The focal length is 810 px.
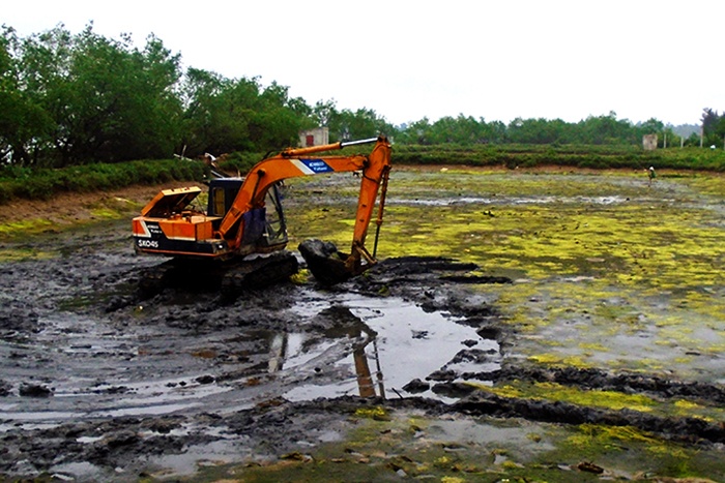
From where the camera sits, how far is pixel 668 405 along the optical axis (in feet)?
30.0

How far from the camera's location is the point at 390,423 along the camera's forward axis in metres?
8.70

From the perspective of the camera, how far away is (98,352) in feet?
38.7

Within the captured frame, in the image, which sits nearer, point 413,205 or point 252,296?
point 252,296

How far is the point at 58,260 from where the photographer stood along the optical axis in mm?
20578

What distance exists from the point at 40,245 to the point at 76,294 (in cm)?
833

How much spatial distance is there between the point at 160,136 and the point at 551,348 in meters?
34.9

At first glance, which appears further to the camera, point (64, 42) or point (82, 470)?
point (64, 42)

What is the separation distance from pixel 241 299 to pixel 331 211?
59.4ft

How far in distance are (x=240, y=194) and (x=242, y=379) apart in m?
5.67

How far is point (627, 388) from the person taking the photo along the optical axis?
32.0 ft

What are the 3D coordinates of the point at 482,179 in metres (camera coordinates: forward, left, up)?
(58.50, -8.59, 4.46)

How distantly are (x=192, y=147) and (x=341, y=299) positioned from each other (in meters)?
41.5

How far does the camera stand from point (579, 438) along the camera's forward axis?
8.19 m

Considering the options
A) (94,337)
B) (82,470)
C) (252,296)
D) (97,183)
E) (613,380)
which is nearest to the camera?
(82,470)

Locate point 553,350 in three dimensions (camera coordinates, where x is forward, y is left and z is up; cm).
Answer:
(1159, -272, -155)

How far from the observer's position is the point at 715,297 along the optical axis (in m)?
15.1

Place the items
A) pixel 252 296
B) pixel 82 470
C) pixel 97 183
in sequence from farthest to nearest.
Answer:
1. pixel 97 183
2. pixel 252 296
3. pixel 82 470

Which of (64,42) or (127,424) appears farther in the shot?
(64,42)

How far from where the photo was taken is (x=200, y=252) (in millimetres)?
15195

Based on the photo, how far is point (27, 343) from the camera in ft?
40.1

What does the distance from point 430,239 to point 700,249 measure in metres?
7.26

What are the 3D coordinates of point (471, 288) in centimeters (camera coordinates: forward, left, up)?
(1625, -218, -93)
